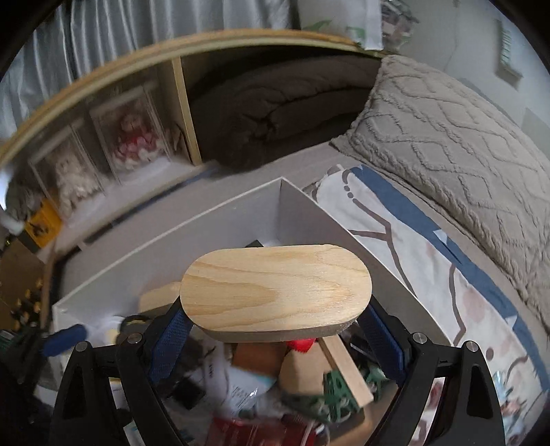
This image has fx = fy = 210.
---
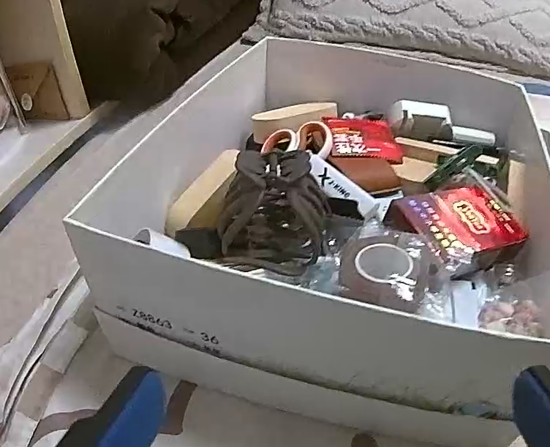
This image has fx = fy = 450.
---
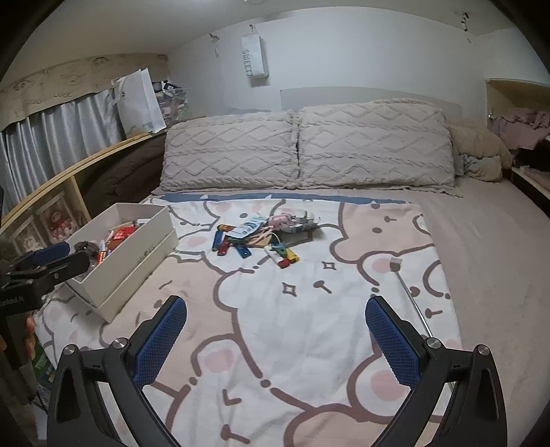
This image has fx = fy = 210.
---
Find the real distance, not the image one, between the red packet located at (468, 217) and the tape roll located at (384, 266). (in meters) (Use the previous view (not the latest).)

Approx. 0.089 meters

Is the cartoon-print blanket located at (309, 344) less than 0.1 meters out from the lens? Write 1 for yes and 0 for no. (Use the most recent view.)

0

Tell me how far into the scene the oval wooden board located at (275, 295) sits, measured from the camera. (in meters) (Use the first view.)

Approx. 0.088 meters

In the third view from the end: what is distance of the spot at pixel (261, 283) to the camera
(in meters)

Approx. 0.092 meters

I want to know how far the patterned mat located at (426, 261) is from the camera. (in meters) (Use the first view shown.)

Approx. 0.286 meters

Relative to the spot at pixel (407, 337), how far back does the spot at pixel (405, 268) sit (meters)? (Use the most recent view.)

Approx. 0.276 meters

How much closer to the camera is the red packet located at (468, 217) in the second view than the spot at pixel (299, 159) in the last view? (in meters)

0.537 meters

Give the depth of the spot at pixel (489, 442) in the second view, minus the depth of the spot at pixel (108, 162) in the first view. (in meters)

-0.139 meters

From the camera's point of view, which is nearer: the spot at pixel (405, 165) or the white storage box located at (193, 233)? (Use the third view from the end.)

The white storage box located at (193, 233)

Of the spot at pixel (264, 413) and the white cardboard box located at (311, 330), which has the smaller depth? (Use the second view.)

The white cardboard box located at (311, 330)

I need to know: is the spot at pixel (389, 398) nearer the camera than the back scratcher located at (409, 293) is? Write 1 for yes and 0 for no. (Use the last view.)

1

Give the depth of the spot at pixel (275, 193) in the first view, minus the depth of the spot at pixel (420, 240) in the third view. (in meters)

-0.143 meters

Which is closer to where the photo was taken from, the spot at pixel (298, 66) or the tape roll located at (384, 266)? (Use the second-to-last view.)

The tape roll located at (384, 266)

